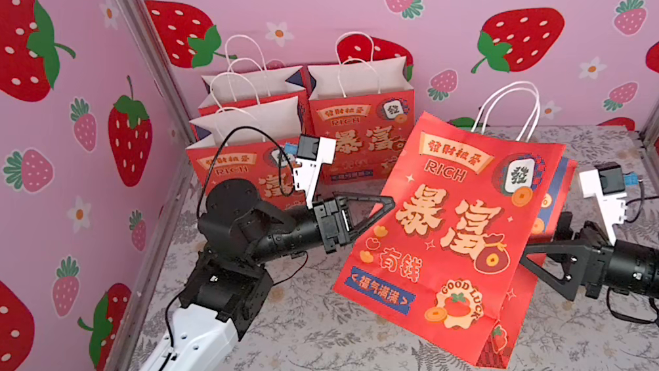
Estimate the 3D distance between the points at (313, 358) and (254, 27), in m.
0.70
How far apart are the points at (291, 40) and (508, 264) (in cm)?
76.9
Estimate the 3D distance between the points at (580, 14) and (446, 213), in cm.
67.0
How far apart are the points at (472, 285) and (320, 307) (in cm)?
49.0
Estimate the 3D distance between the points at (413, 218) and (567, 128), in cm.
80.4
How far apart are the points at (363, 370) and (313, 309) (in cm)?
15.4
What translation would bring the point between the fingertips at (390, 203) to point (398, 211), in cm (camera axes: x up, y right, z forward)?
-0.9, 0.9, -0.1
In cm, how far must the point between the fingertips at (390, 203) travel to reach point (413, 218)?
3.9
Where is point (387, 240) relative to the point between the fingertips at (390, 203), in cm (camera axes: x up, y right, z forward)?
-4.6, -0.4, -1.7
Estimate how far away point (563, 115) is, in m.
1.25
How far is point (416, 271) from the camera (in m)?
0.57
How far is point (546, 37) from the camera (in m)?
1.07
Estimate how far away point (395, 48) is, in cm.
108.6
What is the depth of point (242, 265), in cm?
55.9
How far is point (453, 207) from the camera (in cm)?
60.0
